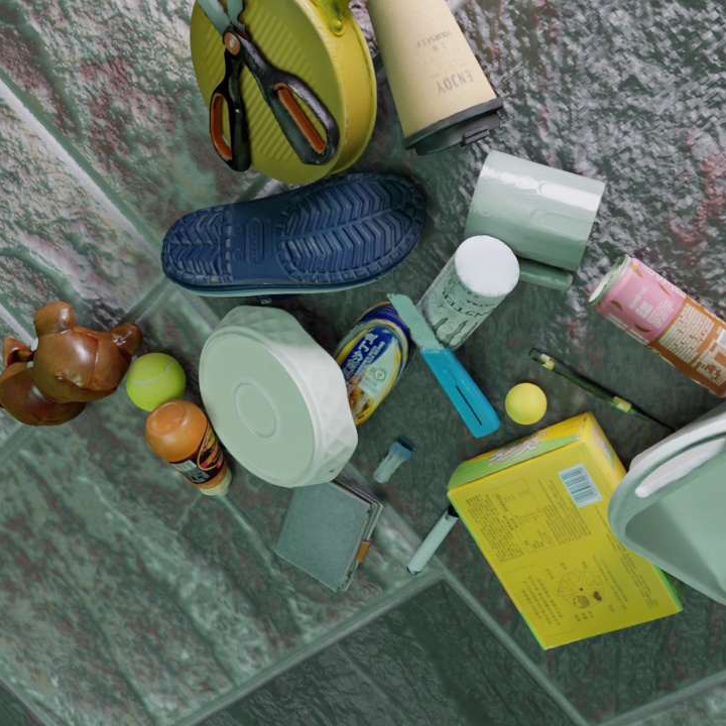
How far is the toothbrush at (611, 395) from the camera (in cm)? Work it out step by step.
Opposite edges: (530, 350), (670, 432)
Physical span across the view ≈ 15.7 cm
Span in the image = √((670 - 530)² + (432 - 350)²) = 162 px
Focal length ≈ 930 px
Distance = focal length × physical span / span in the image = 930 × 15.7 / 162 = 90.1 cm
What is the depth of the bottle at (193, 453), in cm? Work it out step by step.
Opposite edges: (149, 413), (231, 480)
Physical span across the view ≈ 11.8 cm
Span in the image = √((231 - 149)² + (480 - 413)²) = 106 px
Distance = focal length × physical span / span in the image = 930 × 11.8 / 106 = 103.5 cm
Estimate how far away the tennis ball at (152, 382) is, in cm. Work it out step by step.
Opposite edges: (125, 382), (186, 382)
Physical span across the view ≈ 6.8 cm
Span in the image = 186 - 125 = 61 px
Distance = focal length × physical span / span in the image = 930 × 6.8 / 61 = 103.7 cm
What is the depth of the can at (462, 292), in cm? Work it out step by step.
Opposite edges: (508, 246), (432, 330)
Physical span across the view ≈ 10.2 cm
Span in the image = √((508 - 432)² + (330 - 246)²) = 113 px
Distance = focal length × physical span / span in the image = 930 × 10.2 / 113 = 83.9 cm
